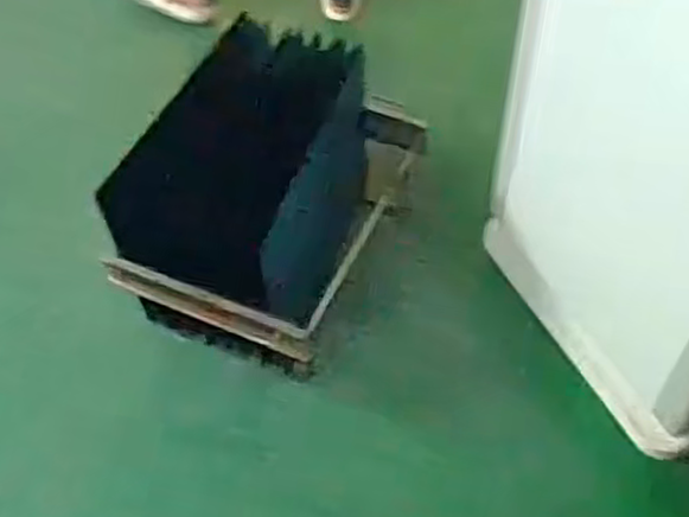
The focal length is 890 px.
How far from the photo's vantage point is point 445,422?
1727 mm

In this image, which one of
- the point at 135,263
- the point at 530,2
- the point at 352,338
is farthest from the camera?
the point at 352,338

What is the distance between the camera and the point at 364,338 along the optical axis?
1.79 m

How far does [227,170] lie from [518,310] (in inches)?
26.73

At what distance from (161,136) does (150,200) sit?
0.12 metres

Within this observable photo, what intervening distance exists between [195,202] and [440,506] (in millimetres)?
737

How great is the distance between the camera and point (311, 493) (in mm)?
1721

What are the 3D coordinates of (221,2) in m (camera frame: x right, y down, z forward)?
(-0.335, -0.693, 2.390)

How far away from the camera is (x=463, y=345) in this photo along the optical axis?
70.03 inches

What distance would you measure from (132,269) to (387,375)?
0.54 metres

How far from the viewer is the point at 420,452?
67.78 inches

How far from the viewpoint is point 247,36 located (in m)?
1.61

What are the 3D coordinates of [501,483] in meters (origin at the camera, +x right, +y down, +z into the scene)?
(0.294, 0.422, 1.675)

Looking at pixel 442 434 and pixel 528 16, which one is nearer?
pixel 528 16

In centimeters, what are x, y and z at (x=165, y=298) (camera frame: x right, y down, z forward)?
(-33.6, 7.5, 165.7)

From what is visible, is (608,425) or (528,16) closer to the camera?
(528,16)

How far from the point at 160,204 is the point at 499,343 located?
715 millimetres

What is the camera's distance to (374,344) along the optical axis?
5.875 ft

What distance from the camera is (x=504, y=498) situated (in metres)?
1.67

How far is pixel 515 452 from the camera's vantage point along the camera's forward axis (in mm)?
1681

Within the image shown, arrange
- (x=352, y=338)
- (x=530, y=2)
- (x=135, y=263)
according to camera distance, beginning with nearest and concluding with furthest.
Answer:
(x=530, y=2) < (x=135, y=263) < (x=352, y=338)

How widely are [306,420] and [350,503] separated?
17.8cm

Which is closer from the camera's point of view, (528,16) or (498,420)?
(528,16)
